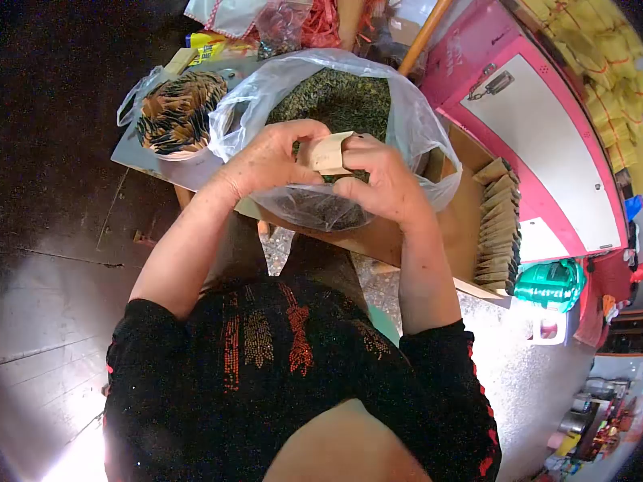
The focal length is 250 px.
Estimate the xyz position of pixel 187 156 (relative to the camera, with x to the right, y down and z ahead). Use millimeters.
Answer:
(-211, -133, 330)

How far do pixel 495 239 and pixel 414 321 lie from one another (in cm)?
35.0

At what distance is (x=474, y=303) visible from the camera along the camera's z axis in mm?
1164

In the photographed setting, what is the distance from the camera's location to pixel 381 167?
237 millimetres

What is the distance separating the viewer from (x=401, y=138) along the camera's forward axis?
369mm

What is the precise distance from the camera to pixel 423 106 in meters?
0.318

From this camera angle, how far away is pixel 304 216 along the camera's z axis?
14.81 inches

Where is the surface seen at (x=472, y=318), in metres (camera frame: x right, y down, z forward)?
(0.867, 0.447, 1.178)

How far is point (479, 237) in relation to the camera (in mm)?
529

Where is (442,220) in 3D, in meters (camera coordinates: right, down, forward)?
(0.263, -0.043, 0.489)

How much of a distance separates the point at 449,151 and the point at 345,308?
307 millimetres

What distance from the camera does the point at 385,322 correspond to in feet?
1.856

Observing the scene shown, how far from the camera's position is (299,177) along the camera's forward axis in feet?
0.925

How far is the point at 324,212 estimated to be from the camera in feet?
1.248
